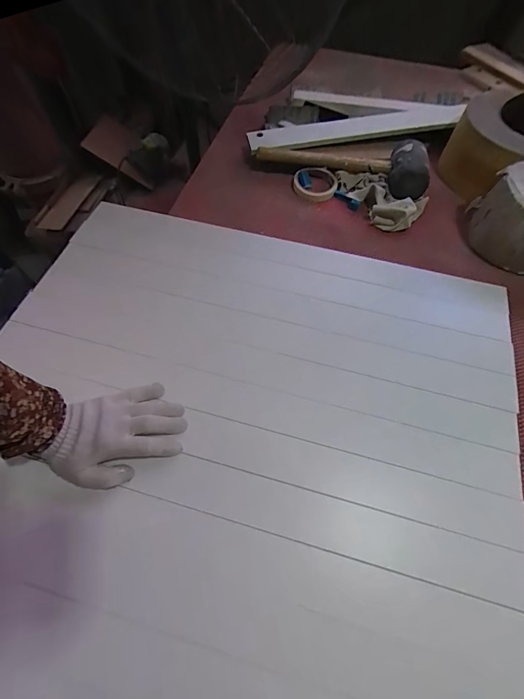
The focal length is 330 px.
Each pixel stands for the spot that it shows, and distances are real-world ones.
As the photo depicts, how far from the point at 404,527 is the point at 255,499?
0.601ft

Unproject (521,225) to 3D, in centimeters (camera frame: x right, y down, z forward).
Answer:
(41.4, -19.8, 52.8)

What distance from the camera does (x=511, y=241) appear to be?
0.551 metres

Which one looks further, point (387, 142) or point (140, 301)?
point (387, 142)

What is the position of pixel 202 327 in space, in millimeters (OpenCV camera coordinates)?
(-95, -35, 528)

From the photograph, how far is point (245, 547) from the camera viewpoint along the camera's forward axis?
0.394m

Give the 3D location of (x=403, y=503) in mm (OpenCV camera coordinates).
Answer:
(177, 191, 413)

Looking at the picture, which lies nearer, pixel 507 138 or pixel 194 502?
pixel 194 502

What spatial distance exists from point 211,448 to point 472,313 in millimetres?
472

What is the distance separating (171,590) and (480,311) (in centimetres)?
59.7

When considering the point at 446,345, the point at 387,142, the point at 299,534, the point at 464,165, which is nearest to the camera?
the point at 299,534

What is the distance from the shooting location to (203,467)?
432 mm

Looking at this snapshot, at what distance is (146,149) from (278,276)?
2.741ft

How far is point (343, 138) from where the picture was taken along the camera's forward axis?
2.263ft

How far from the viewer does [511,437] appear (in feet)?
1.472

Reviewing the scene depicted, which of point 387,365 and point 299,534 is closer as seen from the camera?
point 299,534

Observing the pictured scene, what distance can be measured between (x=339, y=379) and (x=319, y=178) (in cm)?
47.9

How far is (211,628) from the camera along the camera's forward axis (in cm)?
36.1

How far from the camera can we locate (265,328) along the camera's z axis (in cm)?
52.3

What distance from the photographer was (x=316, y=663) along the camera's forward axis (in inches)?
13.54

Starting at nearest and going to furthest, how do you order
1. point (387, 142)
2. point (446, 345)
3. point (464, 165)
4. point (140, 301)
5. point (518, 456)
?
1. point (518, 456)
2. point (446, 345)
3. point (140, 301)
4. point (464, 165)
5. point (387, 142)

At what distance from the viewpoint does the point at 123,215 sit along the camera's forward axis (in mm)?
644

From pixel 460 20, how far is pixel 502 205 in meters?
0.988
